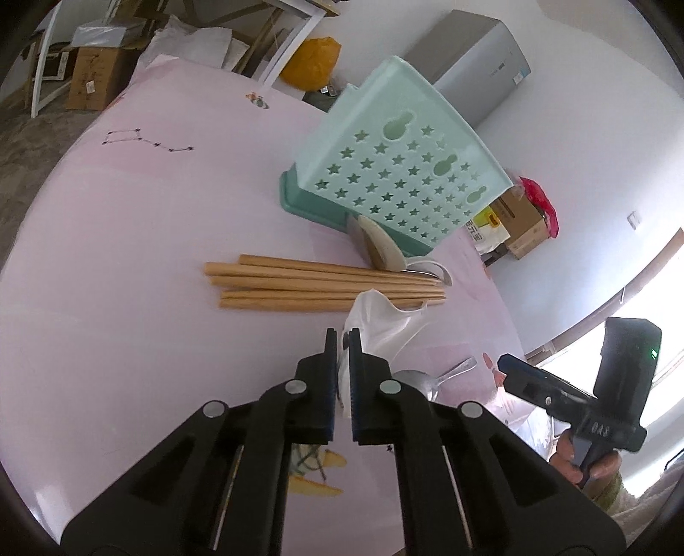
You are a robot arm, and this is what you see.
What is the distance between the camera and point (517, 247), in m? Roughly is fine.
Depth: 1.26 metres.
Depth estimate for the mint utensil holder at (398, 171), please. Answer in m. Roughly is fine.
Around 0.19 metres.
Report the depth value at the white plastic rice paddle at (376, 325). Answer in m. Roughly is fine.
0.15 metres.
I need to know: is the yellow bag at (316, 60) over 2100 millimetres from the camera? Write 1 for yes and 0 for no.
0
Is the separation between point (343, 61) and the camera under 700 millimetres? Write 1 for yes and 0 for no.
0
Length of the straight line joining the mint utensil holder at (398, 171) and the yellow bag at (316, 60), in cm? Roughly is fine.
I'd say 158 centimetres.
